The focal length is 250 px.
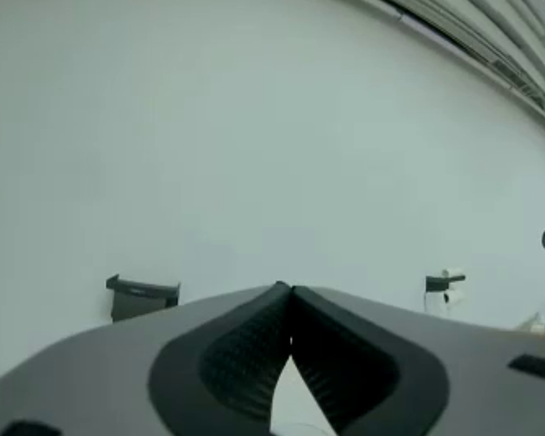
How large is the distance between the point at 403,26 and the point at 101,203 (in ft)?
5.818

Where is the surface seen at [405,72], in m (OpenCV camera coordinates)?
(0.707, -0.747, 1.033)

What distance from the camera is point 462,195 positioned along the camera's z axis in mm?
1068

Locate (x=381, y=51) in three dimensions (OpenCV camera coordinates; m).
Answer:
(0.560, -0.840, 0.996)

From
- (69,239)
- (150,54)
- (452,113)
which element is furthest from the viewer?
(452,113)

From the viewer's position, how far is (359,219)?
0.871m

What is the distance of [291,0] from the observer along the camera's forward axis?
0.866 metres

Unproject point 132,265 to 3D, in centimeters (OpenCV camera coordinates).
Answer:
(-39.3, 14.4, 65.7)

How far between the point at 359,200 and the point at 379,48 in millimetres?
839

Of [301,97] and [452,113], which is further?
[452,113]

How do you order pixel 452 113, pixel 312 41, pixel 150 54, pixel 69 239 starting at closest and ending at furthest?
1. pixel 69 239
2. pixel 150 54
3. pixel 312 41
4. pixel 452 113

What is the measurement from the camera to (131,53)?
0.669m

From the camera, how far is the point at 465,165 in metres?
1.102

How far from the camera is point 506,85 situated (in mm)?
1297

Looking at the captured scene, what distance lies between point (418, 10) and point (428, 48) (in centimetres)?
25.0

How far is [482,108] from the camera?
4.098ft

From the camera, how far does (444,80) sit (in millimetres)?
1141

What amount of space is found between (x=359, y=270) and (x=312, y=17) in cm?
113.1

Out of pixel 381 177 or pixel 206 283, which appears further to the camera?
pixel 381 177

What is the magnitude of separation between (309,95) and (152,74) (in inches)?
22.73

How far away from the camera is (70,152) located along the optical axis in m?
0.613

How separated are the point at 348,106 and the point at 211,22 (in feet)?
2.161

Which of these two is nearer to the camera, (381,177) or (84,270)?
(84,270)
